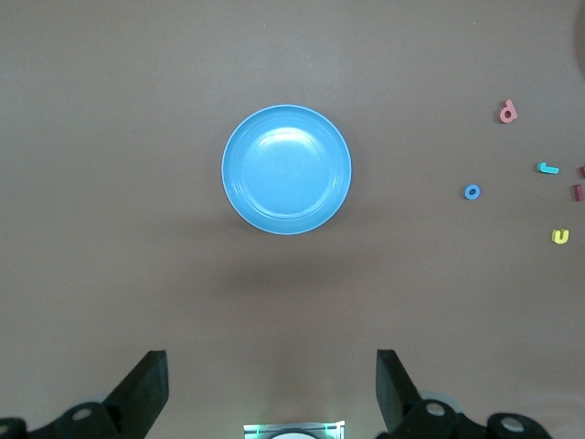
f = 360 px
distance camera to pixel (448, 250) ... 0.603 metres
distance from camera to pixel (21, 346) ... 0.608 metres
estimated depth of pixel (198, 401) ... 0.647 metres
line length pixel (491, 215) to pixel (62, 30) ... 0.720 metres
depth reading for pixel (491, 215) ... 0.593 metres
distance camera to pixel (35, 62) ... 0.513 metres
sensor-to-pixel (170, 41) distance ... 0.514 metres
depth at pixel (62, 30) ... 0.505 metres
